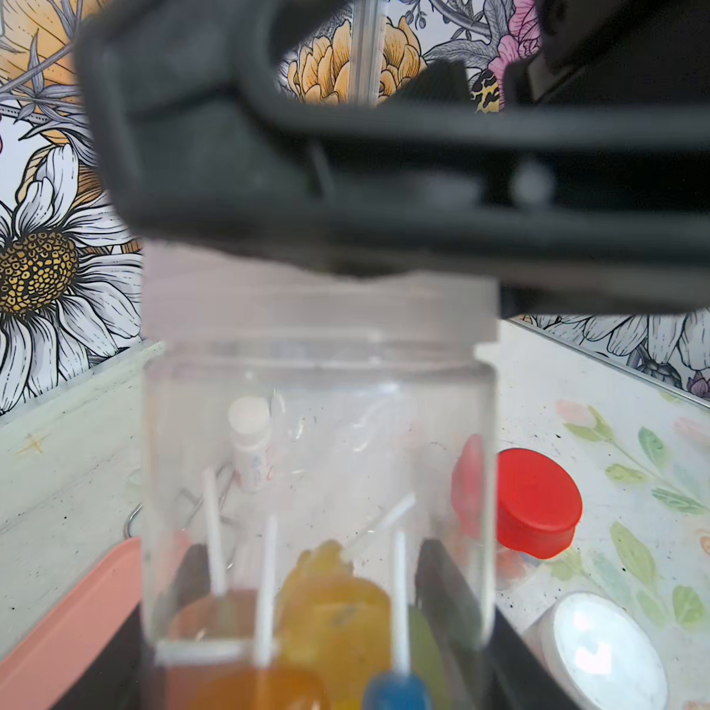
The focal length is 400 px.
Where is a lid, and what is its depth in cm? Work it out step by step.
Pixel: (540, 499)
Endpoints: (497, 503), (581, 504)
Apparent size = √((581 − 497)² + (504 − 503)²) = 84 px
Actual size ≈ 6.1 cm
Distance from the camera = focal length × actual size ÷ apparent size = 400 × 6.1 ÷ 84 = 29.0 cm
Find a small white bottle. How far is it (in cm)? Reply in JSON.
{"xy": [248, 412], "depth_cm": 5.7}
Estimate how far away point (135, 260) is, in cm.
54.9
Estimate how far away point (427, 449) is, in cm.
10.1
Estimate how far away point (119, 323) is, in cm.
56.9
